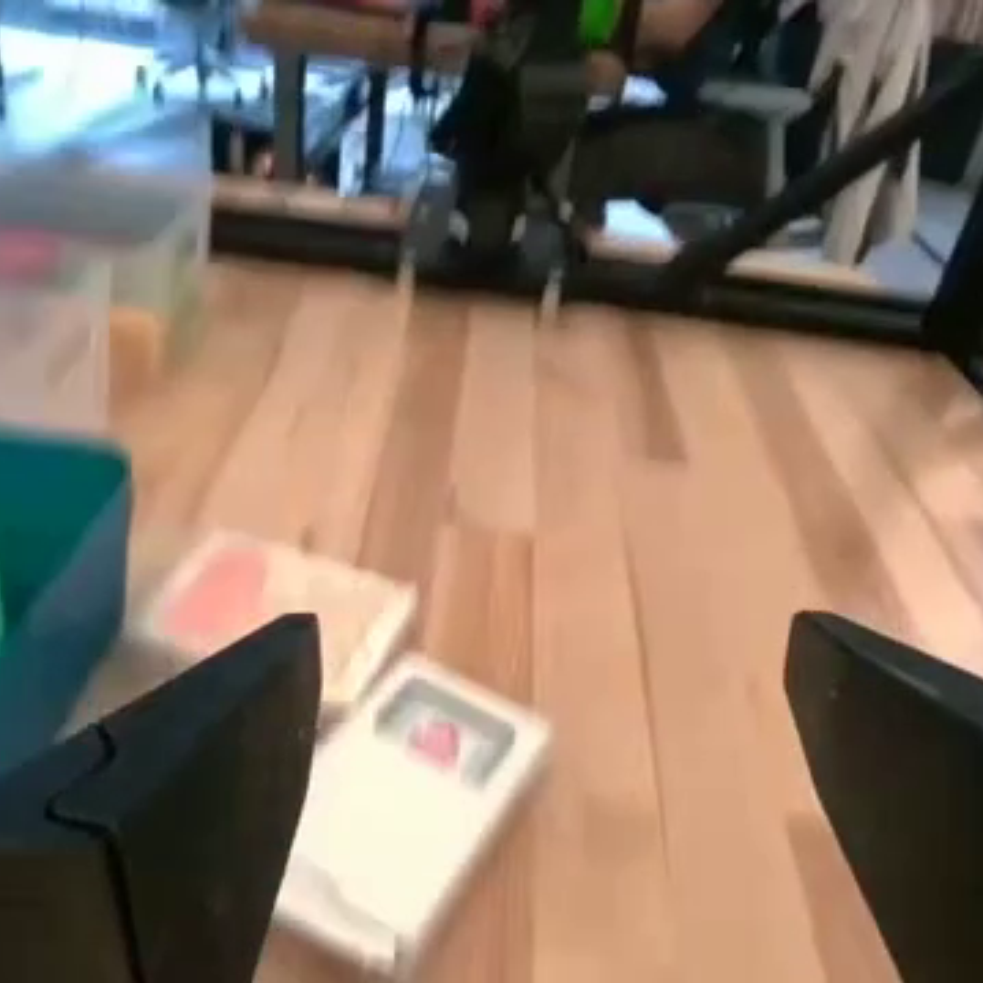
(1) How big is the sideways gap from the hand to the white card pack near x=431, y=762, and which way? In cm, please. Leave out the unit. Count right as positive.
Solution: -2.9
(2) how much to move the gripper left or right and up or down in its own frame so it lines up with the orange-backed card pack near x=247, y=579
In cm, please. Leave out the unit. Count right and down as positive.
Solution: -10.4, 9.1
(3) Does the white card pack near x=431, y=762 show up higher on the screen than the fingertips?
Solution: no
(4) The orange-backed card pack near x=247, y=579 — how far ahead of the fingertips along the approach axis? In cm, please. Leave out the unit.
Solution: 21.7
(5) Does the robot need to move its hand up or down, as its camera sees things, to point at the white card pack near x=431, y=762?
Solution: down
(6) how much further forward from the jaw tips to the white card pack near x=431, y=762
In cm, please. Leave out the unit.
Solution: 14.1
